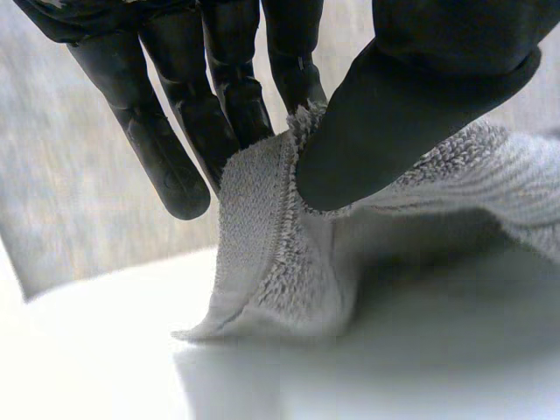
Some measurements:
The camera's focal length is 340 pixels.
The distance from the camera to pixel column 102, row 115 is 22.2 inches.
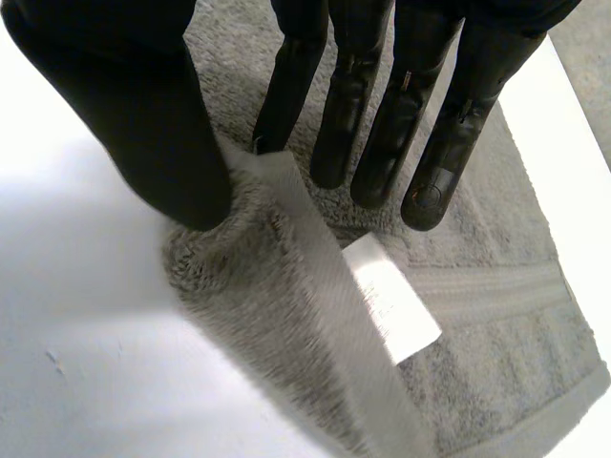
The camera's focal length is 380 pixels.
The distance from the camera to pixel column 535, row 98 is 19.8 inches.
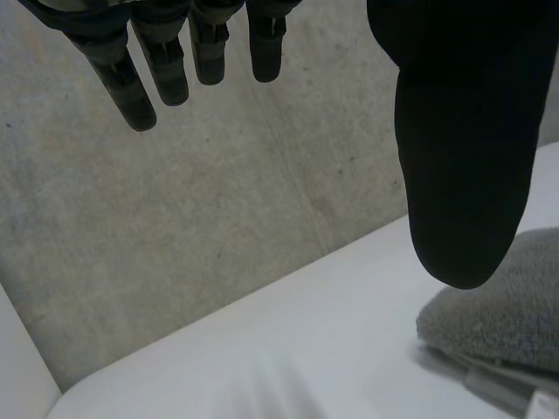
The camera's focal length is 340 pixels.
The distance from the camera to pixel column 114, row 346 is 25.5 inches.
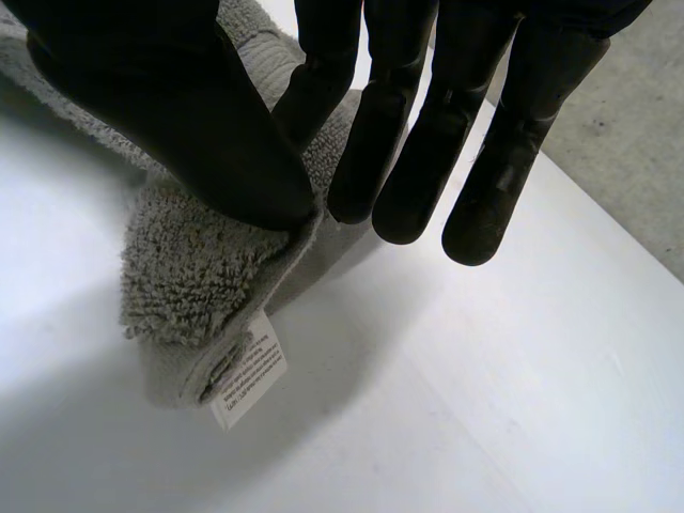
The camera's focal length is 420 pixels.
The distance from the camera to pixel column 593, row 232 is 20.0 inches.
